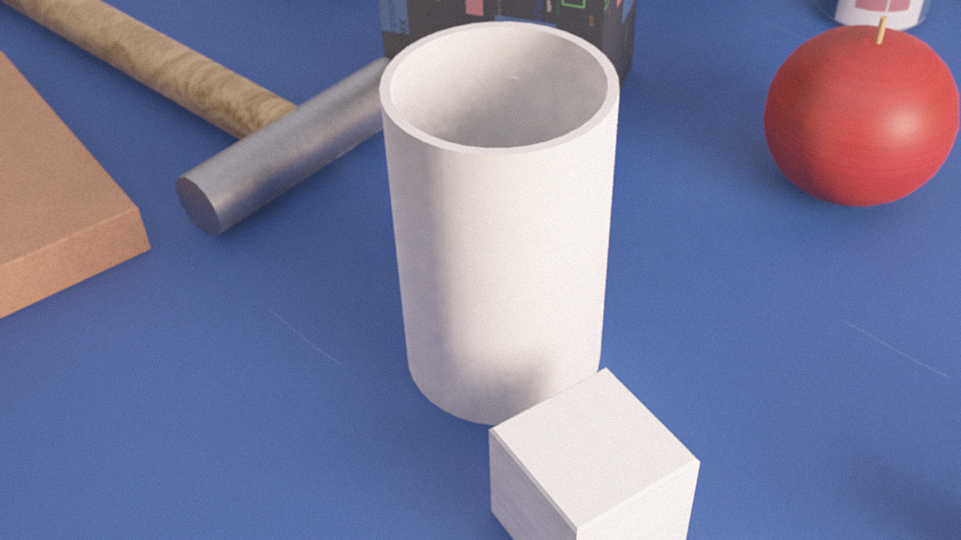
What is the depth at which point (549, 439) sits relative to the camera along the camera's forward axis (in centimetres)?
30.2

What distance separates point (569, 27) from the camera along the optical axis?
0.44 m

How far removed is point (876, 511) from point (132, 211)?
0.28 metres

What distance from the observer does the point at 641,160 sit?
0.46 metres

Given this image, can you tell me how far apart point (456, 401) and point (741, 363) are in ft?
0.33

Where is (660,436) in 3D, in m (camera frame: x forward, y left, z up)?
(0.302, -0.050, -0.046)

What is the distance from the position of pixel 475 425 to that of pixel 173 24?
1.007 ft

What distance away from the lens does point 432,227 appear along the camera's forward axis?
30.8 cm

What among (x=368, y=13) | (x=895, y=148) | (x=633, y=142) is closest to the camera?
(x=895, y=148)

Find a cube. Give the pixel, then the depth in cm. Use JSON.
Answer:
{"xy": [591, 469], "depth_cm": 29.4}

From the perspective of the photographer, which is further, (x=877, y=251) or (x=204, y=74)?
(x=204, y=74)

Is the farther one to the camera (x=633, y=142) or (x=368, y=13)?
(x=368, y=13)

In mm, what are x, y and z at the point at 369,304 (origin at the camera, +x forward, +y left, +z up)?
(402, 41, -13)

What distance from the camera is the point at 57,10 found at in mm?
526

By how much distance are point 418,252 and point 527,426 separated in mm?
60

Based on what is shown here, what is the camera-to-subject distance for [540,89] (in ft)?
1.12

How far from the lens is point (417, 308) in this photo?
34.1cm

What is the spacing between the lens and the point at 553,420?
307 millimetres
